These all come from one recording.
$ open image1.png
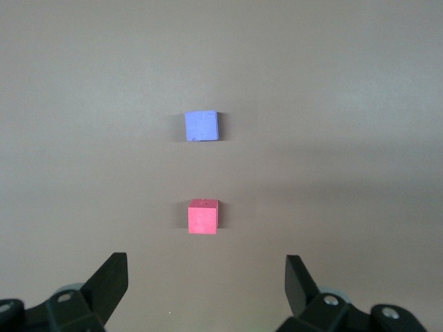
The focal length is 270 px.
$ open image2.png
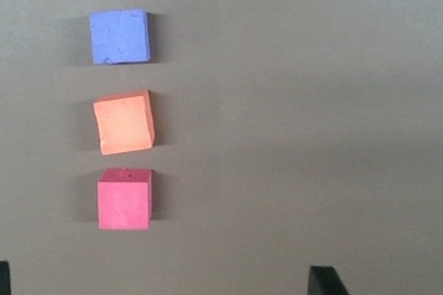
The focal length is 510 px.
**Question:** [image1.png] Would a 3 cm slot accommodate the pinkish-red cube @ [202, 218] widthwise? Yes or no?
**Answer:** no

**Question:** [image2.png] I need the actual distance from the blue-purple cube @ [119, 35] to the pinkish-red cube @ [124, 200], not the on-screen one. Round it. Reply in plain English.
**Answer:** Around 20 cm, point to point.

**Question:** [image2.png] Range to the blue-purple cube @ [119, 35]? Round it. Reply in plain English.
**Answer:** 58 cm from the camera.

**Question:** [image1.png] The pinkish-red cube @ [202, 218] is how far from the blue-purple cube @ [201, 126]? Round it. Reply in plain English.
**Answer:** About 19 cm.

